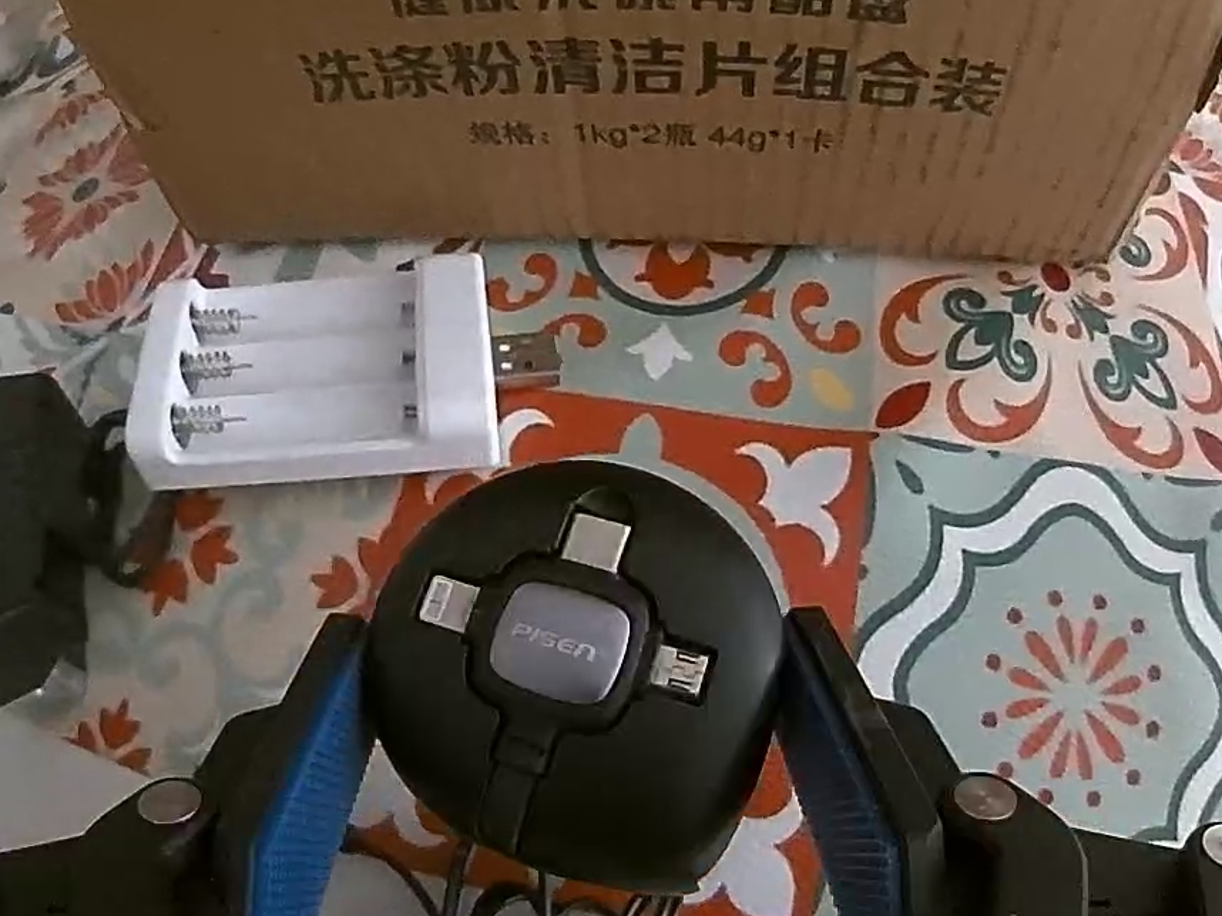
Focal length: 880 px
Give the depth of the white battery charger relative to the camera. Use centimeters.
17.3 centimeters.

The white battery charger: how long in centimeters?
8.9 centimeters.

